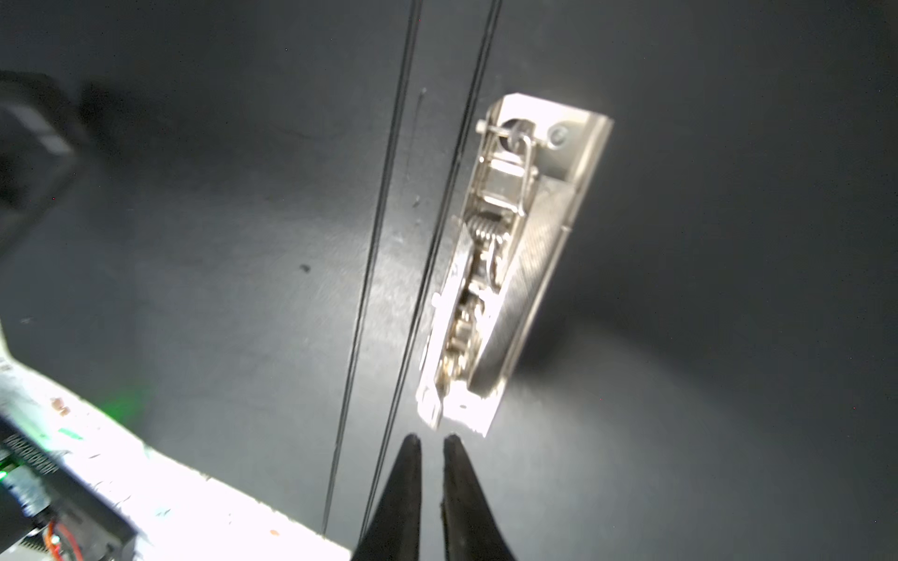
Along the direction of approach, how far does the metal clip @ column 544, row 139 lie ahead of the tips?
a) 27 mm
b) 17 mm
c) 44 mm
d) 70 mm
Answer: a
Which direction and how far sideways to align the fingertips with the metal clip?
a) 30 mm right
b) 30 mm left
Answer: a
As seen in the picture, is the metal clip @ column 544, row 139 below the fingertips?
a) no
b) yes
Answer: a
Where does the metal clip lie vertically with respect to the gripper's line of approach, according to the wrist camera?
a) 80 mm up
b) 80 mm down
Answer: a
